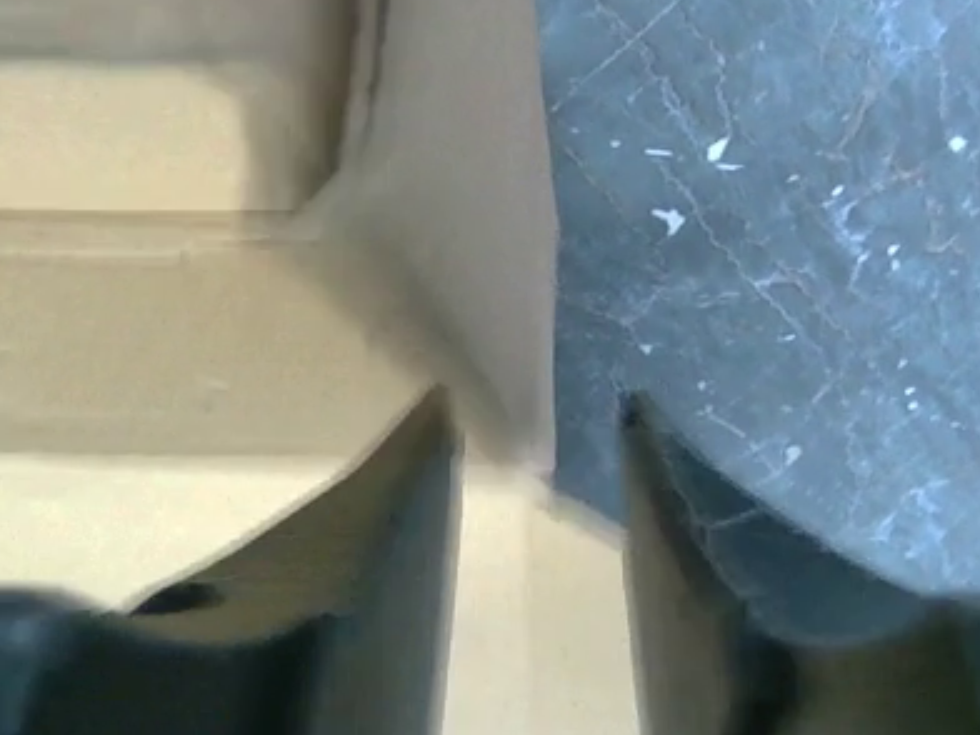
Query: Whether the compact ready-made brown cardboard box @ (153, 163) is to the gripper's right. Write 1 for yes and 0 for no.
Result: 0
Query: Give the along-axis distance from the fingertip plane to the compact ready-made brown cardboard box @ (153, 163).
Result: 9.0 cm
